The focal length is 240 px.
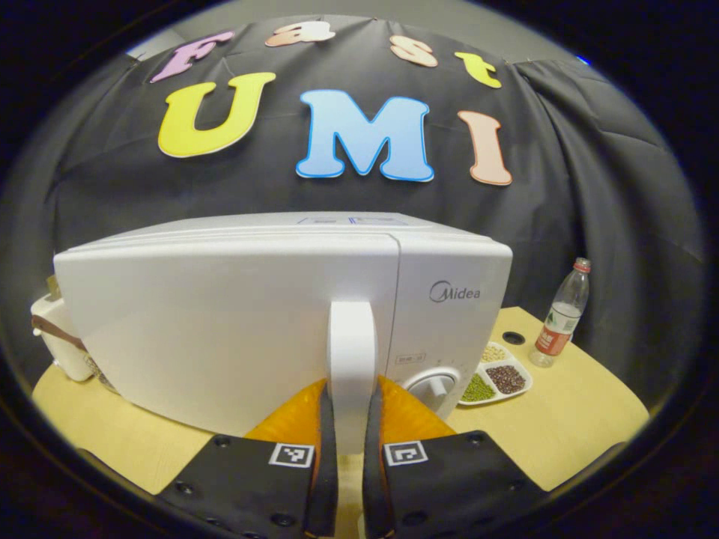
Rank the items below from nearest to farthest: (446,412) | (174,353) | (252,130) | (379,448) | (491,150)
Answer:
(379,448)
(174,353)
(446,412)
(252,130)
(491,150)

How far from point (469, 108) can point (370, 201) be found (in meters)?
0.54

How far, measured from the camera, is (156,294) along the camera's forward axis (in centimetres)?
10.8

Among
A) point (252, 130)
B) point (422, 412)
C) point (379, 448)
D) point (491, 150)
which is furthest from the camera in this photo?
point (491, 150)

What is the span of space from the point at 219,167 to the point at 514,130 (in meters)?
0.97

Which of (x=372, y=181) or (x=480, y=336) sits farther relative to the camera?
(x=372, y=181)

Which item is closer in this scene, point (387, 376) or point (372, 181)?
point (387, 376)

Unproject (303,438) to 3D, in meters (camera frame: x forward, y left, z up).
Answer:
(0.072, 0.022, -0.077)

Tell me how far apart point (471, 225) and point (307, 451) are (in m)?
0.69

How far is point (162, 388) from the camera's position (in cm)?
13.5

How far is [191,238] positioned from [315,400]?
0.419 ft

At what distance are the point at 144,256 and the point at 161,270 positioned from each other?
17mm

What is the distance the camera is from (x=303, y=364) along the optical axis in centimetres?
13.1

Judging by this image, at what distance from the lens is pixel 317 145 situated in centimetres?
51.2

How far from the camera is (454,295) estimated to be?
0.12 metres

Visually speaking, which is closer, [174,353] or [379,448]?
[379,448]

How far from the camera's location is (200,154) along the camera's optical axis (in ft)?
1.43

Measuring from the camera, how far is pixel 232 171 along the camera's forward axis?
47.6cm

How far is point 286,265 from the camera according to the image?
0.11 meters

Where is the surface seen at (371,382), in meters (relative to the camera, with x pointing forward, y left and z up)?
(0.101, -0.006, -0.060)

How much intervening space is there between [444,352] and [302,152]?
57.3 cm

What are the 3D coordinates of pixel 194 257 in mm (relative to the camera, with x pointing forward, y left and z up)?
(105, 87, 8)

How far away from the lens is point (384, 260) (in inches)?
4.57
